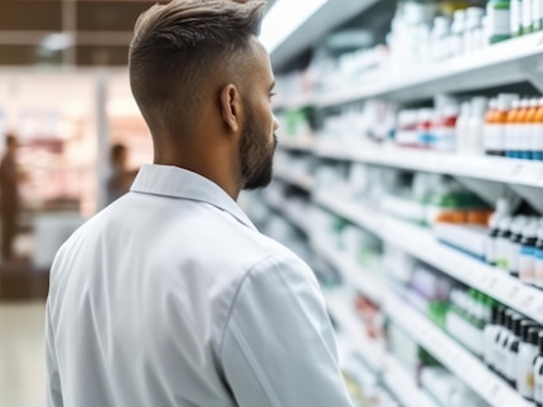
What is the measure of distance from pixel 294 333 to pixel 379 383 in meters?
4.11

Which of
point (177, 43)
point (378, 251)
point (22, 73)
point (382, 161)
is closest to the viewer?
point (177, 43)

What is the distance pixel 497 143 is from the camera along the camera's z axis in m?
2.85

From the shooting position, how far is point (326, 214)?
21.9 feet

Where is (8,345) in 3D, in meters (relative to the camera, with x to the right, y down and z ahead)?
(-2.32, 1.25, 7.16)

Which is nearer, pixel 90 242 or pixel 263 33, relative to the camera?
pixel 90 242

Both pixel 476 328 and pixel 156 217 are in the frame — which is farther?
pixel 476 328

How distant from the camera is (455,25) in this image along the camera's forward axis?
10.8ft

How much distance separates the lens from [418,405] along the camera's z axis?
3.84 meters

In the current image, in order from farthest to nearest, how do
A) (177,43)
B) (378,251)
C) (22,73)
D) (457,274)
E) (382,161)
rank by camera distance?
(22,73), (378,251), (382,161), (457,274), (177,43)

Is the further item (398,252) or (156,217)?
(398,252)

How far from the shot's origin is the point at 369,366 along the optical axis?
5.41 m

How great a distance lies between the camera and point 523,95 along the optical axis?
11.4 feet

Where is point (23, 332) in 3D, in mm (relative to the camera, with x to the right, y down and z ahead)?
(-2348, 1215, 7691)

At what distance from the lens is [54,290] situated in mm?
1545

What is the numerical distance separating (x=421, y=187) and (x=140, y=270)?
121 inches

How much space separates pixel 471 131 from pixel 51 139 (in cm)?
748

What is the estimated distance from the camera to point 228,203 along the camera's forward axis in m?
1.38

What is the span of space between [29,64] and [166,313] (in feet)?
29.1

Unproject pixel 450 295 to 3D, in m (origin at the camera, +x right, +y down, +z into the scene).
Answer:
(0.81, 0.42, 3.72)

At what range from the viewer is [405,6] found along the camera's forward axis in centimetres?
415

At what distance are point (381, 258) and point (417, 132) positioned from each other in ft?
4.21

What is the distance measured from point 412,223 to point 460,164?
99 centimetres
